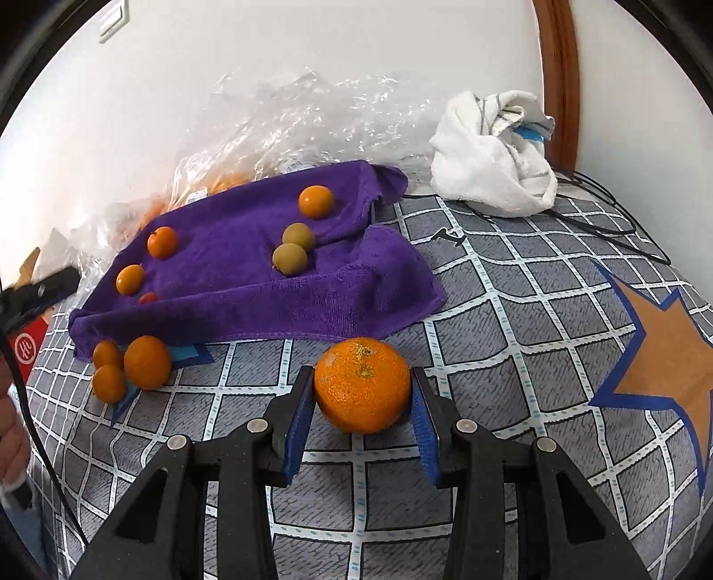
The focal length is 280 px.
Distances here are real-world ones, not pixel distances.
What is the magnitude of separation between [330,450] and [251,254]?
0.189m

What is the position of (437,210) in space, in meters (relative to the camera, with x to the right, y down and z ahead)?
(0.069, -0.085, 0.234)

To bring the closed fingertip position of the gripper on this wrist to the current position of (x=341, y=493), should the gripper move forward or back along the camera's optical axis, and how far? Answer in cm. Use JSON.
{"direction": "back", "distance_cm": 3.1}

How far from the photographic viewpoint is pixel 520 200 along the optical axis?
0.195m

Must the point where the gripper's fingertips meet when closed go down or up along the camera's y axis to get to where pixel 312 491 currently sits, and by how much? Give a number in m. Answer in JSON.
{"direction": "down", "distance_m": 0.046}

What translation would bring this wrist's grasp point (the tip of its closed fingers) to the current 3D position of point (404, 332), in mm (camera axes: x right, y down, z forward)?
(24, -20, 27)

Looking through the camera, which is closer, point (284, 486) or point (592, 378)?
point (284, 486)

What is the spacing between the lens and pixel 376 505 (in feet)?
0.302

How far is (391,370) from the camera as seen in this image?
4.13 inches

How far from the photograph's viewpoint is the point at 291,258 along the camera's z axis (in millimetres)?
194

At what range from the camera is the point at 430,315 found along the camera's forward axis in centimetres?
16.3

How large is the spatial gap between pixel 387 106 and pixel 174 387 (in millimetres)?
409

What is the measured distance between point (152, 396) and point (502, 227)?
0.314 m

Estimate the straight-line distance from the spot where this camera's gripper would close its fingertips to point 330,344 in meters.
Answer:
0.037

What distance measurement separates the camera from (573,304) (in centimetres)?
14.1

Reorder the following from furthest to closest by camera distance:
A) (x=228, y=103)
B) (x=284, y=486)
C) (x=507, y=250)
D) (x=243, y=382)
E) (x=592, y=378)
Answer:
(x=228, y=103), (x=507, y=250), (x=243, y=382), (x=592, y=378), (x=284, y=486)

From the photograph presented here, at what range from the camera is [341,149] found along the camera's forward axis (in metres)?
0.335

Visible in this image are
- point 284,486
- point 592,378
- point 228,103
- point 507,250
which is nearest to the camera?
point 284,486

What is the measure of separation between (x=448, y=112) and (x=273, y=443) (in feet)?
1.073

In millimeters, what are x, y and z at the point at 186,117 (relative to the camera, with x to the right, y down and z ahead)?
(-313, -333, 332)

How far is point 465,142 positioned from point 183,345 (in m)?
0.293

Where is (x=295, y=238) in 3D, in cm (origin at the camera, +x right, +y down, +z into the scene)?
(-5.2, -5.1, 20.7)

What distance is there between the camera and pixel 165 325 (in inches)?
6.42

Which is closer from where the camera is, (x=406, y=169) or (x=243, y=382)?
(x=243, y=382)

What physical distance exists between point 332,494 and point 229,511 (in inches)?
2.68

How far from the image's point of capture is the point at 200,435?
12.5 cm

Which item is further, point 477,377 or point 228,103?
point 228,103
